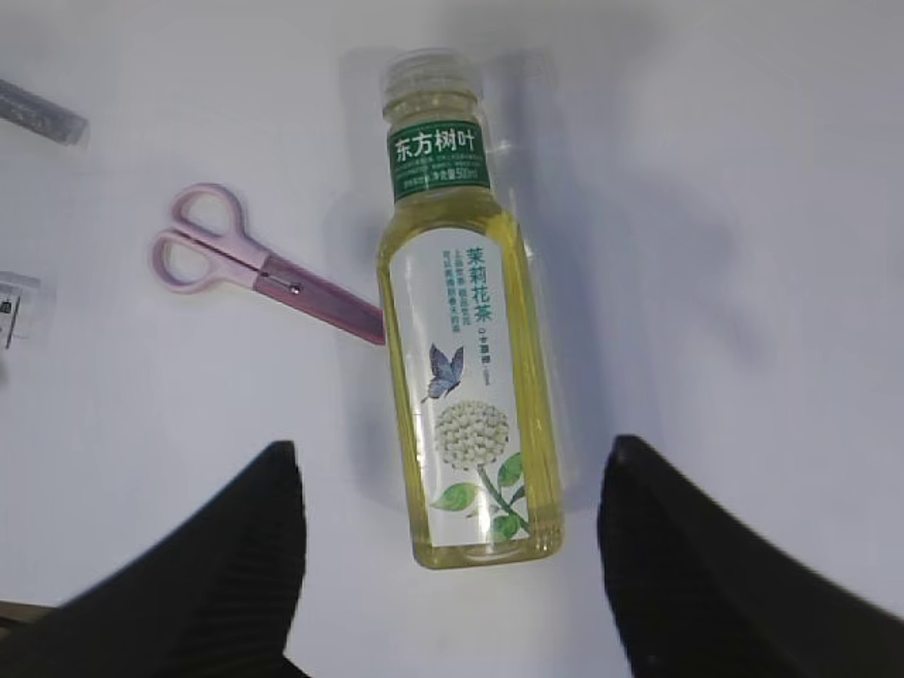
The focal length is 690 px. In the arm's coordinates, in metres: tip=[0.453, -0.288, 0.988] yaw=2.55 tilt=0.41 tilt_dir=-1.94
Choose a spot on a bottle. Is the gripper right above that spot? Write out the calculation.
Bottle: at (459, 324)
Where the gripper would land: (475, 371)
Offset right in the picture ≈ -0.006 m
Offset up in the picture ≈ 0.018 m
Picture right, in the arm's axes = (cos(yaw), sin(yaw)) = (cos(2.55), sin(2.55)) = (-0.830, 0.558)
Picture up, in the arm's axes = (-sin(yaw), cos(yaw)) = (-0.558, -0.830)
Move = offset right × picture right + offset up × picture up = -0.006 × (-0.830, 0.558) + 0.018 × (-0.558, -0.830) = (-0.005, -0.018) m
Target = tip + move = (0.453, -0.288) + (-0.005, -0.018) = (0.448, -0.306) m
Length of the move = √((-0.005)² + (-0.018)²) = 0.019 m
Lined up (within 0.02 m)? 0.019 < 0.02, so yes
